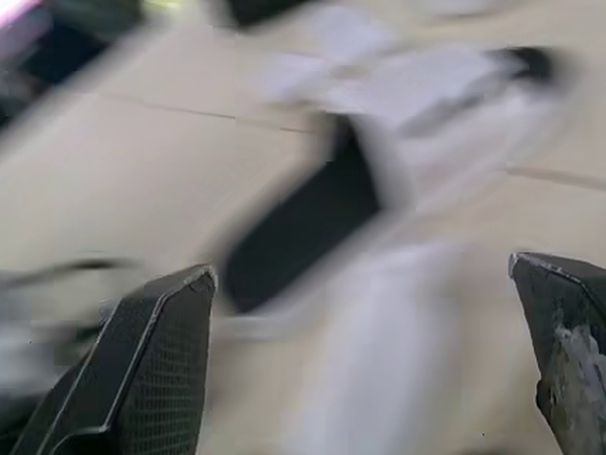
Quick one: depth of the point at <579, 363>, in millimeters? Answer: 74 millimeters
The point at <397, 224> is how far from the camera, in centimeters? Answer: 27.2 centimeters
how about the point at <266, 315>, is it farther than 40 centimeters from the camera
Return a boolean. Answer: false
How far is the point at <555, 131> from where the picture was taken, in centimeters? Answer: 27.2 centimeters
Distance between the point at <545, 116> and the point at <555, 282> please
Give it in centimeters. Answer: 22.7 centimeters
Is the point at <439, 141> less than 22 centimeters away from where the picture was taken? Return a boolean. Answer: false
